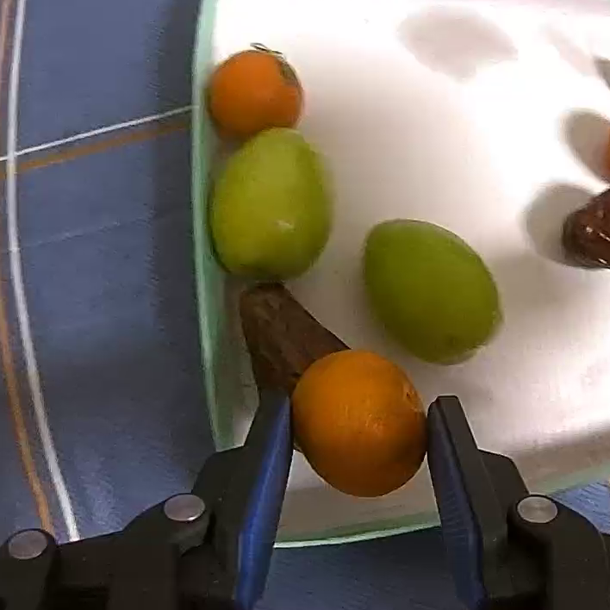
in the photo, does the orange at 356,410 have to go down or up to get to the tray at 466,103?
1. down 2. up

2. up

Does moving the orange at 356,410 to where the tray at 466,103 is mean moving it farther from the camera or closer to the camera?
1. closer 2. farther

2. farther

To get to the orange at 356,410, must the tray at 466,103 move right or left in the picture?
1. left 2. right

1. left

